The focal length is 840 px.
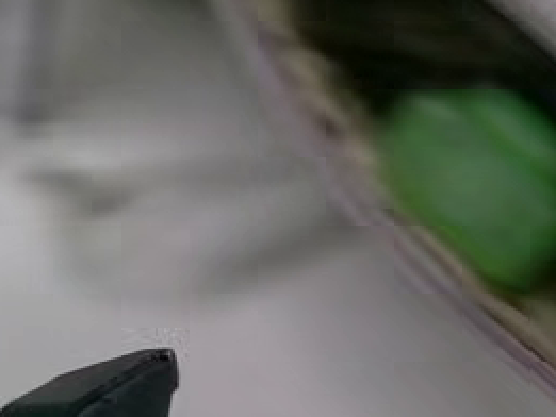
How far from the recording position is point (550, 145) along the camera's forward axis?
0.120m

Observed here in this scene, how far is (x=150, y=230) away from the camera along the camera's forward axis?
0.538 ft

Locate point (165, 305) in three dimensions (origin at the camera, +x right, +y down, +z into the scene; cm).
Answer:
(-2.0, 1.8, 15.6)

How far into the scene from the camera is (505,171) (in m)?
0.124

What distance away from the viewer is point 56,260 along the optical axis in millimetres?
158

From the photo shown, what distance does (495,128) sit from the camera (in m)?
0.123

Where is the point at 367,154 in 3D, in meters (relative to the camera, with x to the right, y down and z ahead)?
(0.014, -0.008, 0.135)

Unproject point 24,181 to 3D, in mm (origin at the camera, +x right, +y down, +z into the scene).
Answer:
(-46, -4, 165)

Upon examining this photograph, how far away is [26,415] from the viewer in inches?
2.99

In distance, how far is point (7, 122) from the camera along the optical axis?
170mm

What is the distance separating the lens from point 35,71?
0.175 m

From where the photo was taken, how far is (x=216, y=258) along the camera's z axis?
6.39 inches
